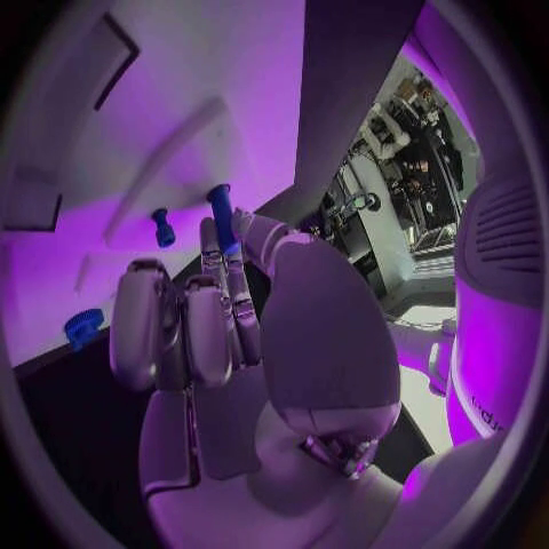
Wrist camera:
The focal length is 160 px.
**Question:** How far back from the lens is the blue peg at column 220, row 219? (Unit: millimeters)
**Answer:** Roughly 118 millimetres.

**Question:** For my depth test, please say which of the surface at column 284, row 167 and the surface at column 188, row 185 is the farther object.
**Answer:** The surface at column 284, row 167.

**Question:** I need to know which is nearer the camera, the surface at column 320, row 224 or the surface at column 335, row 116.
**Answer:** The surface at column 335, row 116.

